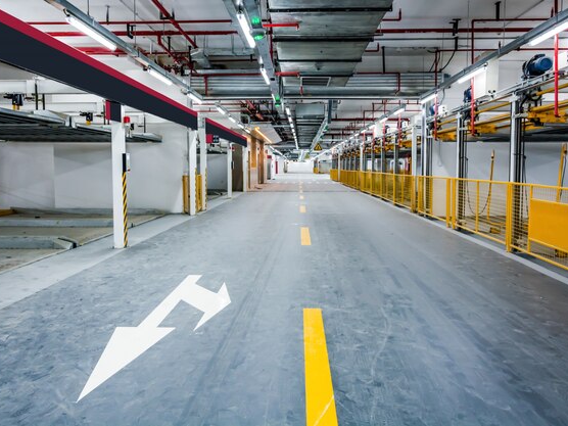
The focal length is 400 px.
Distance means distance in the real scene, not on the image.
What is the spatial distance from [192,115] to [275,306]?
1049 centimetres

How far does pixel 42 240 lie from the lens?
8.75m

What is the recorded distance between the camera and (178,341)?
3837 mm

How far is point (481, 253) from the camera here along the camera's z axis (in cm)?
769

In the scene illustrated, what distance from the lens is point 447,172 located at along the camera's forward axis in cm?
1470

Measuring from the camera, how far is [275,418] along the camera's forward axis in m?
2.64

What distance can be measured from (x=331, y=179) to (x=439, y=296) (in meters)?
46.2

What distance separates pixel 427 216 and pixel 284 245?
692cm

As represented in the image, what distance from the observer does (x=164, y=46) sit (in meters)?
13.9

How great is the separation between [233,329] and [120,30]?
39.2ft

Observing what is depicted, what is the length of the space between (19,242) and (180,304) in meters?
6.11

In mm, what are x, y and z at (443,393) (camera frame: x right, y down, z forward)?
(1176, 1329, 2910)

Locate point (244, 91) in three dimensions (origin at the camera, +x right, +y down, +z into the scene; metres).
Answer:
(-1.42, -4.40, 14.41)

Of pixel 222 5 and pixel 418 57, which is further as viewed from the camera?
pixel 418 57

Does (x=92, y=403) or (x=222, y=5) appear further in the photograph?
(x=222, y=5)

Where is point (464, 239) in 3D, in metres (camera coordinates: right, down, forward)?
(4.20, 0.62, 9.21)

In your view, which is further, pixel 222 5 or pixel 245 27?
pixel 222 5

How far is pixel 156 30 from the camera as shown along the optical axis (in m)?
12.5

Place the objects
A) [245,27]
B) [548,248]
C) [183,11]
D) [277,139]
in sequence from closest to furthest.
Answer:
[245,27] < [548,248] < [183,11] < [277,139]

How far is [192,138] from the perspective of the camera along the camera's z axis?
1413 cm

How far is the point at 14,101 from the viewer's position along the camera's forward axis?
7.99 meters

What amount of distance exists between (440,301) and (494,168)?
1153 cm

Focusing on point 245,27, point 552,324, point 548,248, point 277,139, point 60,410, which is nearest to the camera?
point 60,410
